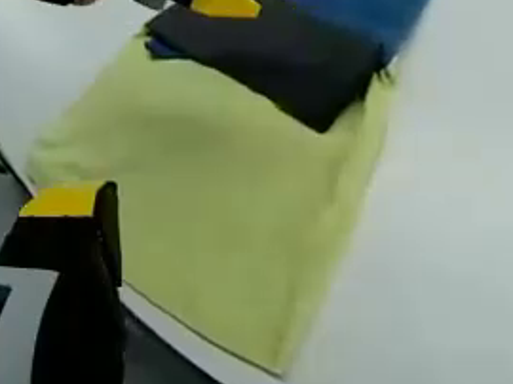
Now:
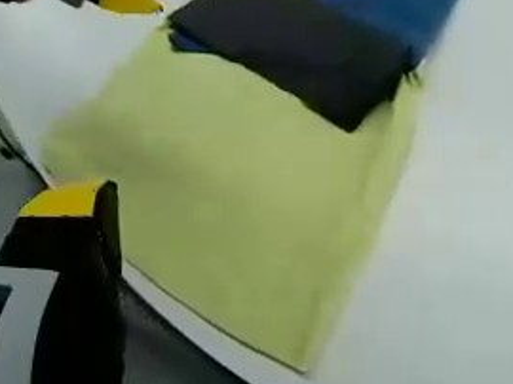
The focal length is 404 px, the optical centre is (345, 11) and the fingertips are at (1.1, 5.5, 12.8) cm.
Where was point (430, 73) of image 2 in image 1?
[402, 70]
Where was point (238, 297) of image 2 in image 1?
[213, 299]
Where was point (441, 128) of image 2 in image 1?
[415, 126]
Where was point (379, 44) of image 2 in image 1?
[350, 43]
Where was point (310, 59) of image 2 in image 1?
[286, 61]
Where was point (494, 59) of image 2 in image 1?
[469, 55]
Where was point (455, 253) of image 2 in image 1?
[432, 253]
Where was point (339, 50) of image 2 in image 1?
[314, 51]
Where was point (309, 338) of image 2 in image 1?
[284, 339]
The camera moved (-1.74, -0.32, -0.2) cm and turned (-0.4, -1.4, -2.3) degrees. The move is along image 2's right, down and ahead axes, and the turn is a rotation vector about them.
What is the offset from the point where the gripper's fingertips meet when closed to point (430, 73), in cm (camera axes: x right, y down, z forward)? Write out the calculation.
Same point in image 1: (402, 70)
Lens distortion: small
Without the rotation = (402, 70) rotated by (0.4, 1.4, 2.3) degrees = (410, 70)
Parallax in x = 410 - 430 = -20 px
Pixels from centre = 410 - 345 = 65 px
Depth = (focal length × move right - pixels from centre × move ahead) / parallax = (404 × (-1.74) - 65 × (-0.2)) / (-20) = (-702.96 - (-13)) / (-20) = -689.96 / (-20) = 34.5 cm
Right of the camera ≈ 7.5 cm
Down from the camera ≈ 5.4 cm
From the fingertips = (right, down, depth) - fingertips = (7.5, 5.4, 34.5) - (1.1, 5.5, 12.8) = (6.4, -0.1, 21.7) cm
Between the fingers? no
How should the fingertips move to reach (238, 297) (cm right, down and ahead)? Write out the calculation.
Same point in image 1: (213, 299)
Lens distortion: too large to triangulate
Depth by eye ≈ 21.1 cm
Right of the camera ≈ -7.0 cm
Down from the camera ≈ 19.0 cm
From the fingertips = (right, down, depth) - fingertips = (-7.0, 19.0, 21.1) - (1.1, 5.5, 12.8) = (-8.1, 13.5, 8.3) cm
Between the fingers? no
